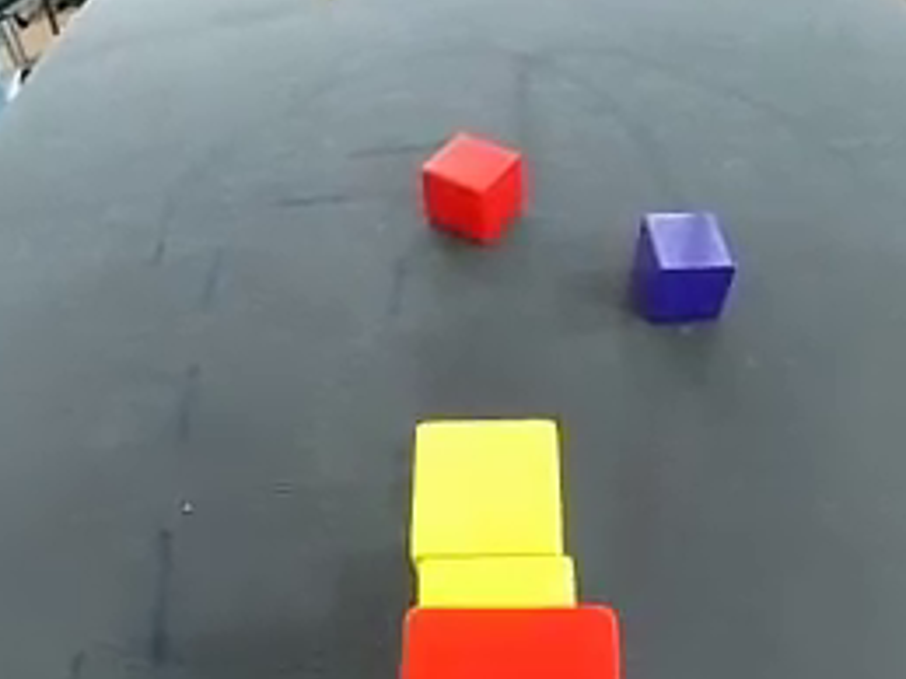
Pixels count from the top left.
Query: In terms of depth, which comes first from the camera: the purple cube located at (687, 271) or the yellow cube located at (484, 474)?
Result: the yellow cube
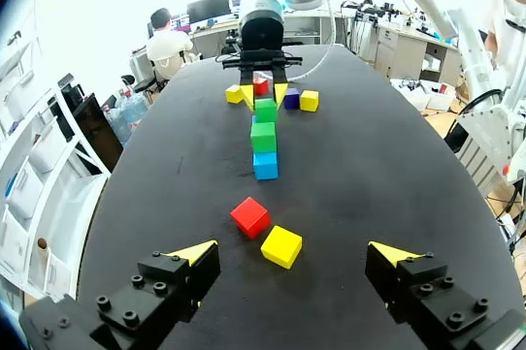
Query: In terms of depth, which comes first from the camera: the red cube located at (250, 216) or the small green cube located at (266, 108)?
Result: the red cube
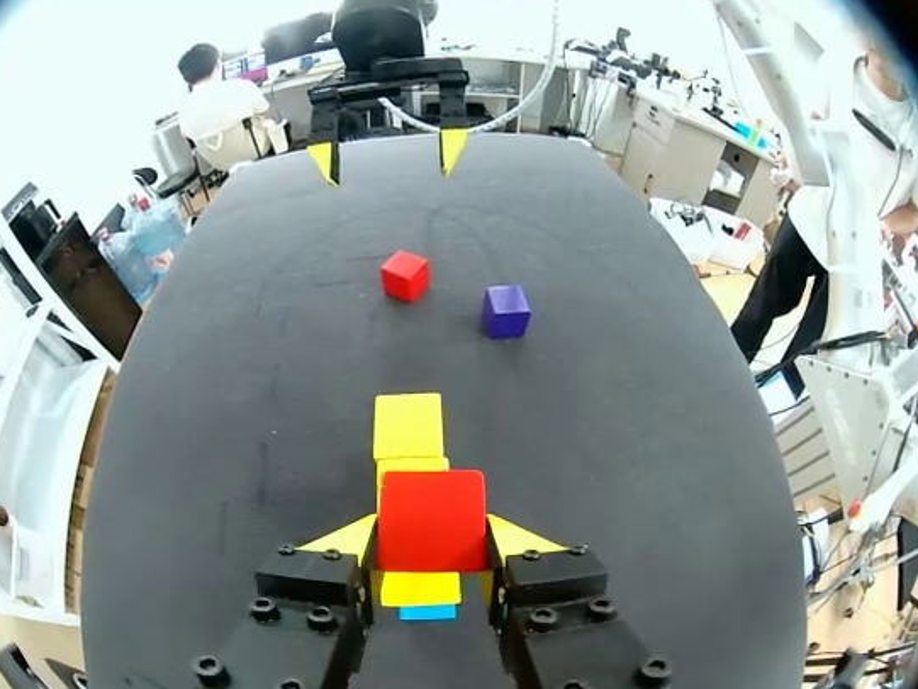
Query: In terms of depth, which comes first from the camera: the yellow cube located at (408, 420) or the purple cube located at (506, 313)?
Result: the yellow cube
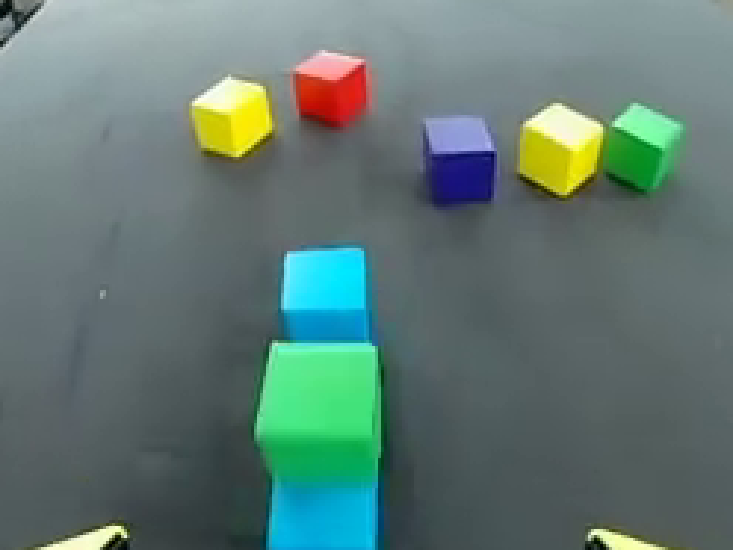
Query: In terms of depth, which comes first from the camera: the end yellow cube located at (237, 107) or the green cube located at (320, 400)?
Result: the green cube
